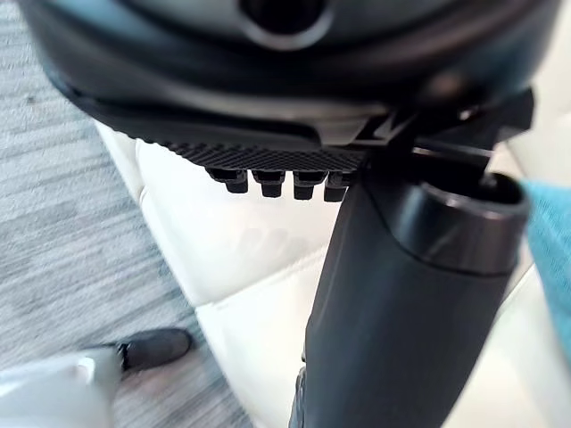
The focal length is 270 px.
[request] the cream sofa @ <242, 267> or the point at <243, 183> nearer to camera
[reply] The point at <243, 183>
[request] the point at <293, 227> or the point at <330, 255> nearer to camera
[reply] The point at <330, 255>
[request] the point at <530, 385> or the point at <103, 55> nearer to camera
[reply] The point at <103, 55>
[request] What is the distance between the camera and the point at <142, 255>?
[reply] 55.5cm
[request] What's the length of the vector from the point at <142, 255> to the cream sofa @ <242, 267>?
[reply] 41.6cm
